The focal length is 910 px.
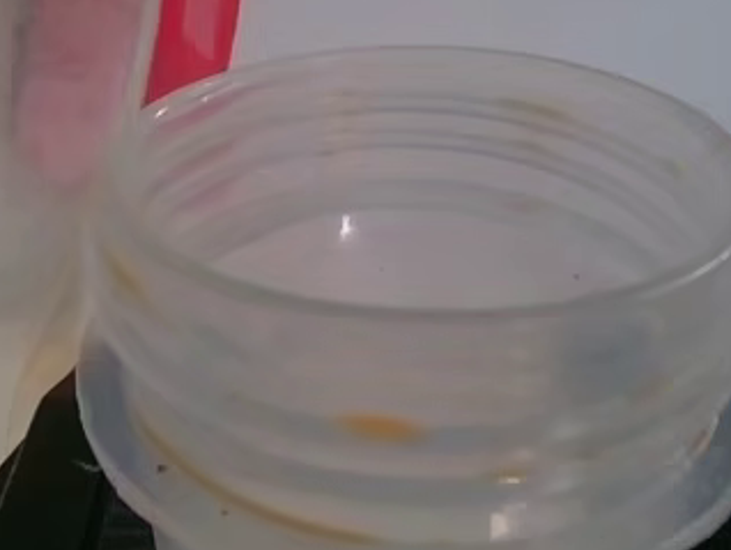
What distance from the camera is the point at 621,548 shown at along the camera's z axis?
6.9 cm

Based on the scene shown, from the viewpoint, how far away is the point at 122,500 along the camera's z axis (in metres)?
0.067

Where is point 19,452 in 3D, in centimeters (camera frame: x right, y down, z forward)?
(-2.6, 1.3, 6.7)

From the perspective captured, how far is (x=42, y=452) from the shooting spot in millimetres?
67

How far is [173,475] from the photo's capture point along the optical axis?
6.8 centimetres

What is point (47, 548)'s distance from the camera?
2.41 inches

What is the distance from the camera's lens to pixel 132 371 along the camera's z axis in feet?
0.229

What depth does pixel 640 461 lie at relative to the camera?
7.0 cm

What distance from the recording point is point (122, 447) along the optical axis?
0.069 m

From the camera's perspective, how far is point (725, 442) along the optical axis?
2.89 inches
